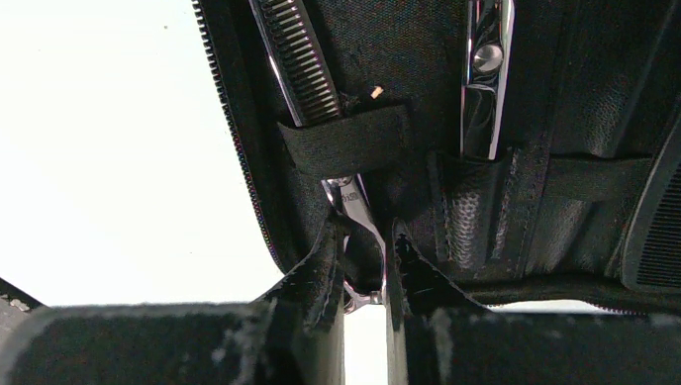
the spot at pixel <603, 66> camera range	10.8 centimetres
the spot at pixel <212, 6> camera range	9.7 centimetres
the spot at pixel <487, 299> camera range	17.4 centimetres
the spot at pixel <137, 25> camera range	11.2 centimetres
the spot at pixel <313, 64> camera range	10.9 centimetres
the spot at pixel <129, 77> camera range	12.2 centimetres
